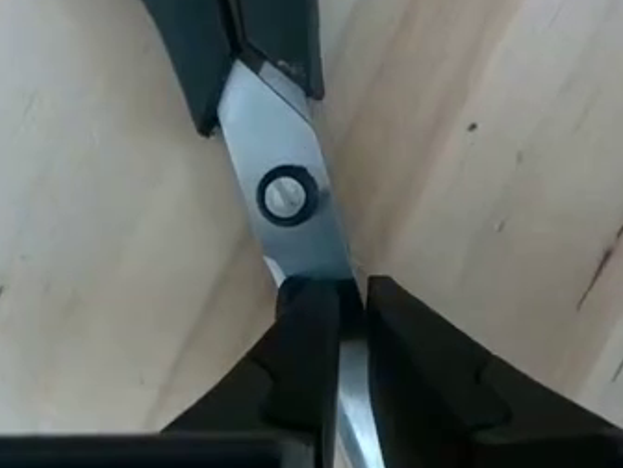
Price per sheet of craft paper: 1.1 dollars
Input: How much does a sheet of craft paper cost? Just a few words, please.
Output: 1.1 dollars per sheet
Input: How far away does point x=127, y=130 sit from the point where this was shot? Answer in a sentence.
Output: Relative to the camera, point x=127, y=130 sits at a depth of 3.5 inches.
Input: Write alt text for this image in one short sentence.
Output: A robot gripper's black fingers close around the metal blades of a dark-handled tool on a pale surface.
Input: Say whether point x=394, y=428 is located less than 2 inches from the camera that shot this. (yes/no)
Output: no
Input: Length of the straight line joining point x=592, y=201 and the wooden table at x=605, y=101? Answer in a sentence.
Output: Point x=592, y=201 and the wooden table at x=605, y=101 sit about 0.6 inches from each other.
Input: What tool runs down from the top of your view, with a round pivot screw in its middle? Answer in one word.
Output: Scissors
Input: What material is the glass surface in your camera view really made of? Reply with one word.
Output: Wood
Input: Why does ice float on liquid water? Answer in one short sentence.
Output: Ice floats because water expands as it freezes, making it less dense than the liquid.
